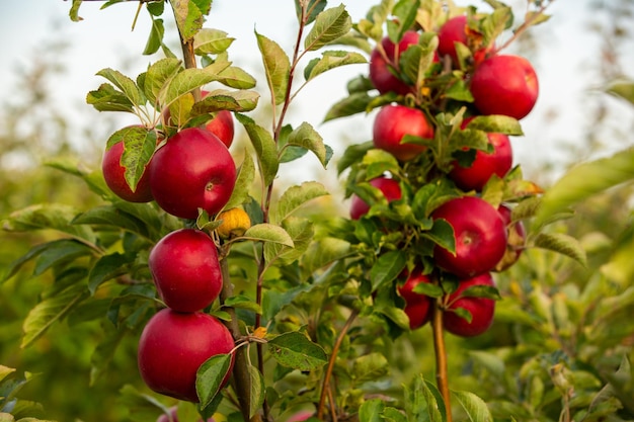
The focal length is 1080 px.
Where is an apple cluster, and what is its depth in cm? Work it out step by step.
Position in the image: (462, 173)
Opposite edges: (444, 24), (462, 334)
Apparent size = √((462 - 444)² + (334 - 24)²) = 311 px
Actual size ≈ 32.0 cm
Distance from the camera = focal length · actual size / apparent size = 1080 · 32.0 / 311 = 111.1 cm
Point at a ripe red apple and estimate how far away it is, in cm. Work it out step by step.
Position in the image: (179, 350)
Opposite edges: (146, 384), (213, 317)
Apparent size = √((213 - 146)² + (384 - 317)²) = 95 px
Actual size ≈ 7.9 cm
Distance from the camera = focal length · actual size / apparent size = 1080 · 7.9 / 95 = 89.8 cm
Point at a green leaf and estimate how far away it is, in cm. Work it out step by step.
Position in the image: (274, 68)
Opposite edges: (265, 36), (283, 101)
Apparent size = √((283 - 265)² + (101 - 36)²) = 67 px
Actual size ≈ 6.0 cm
Distance from the camera = focal length · actual size / apparent size = 1080 · 6.0 / 67 = 96.7 cm
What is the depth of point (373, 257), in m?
1.064
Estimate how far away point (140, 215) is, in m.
1.018
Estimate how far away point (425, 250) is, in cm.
105.9
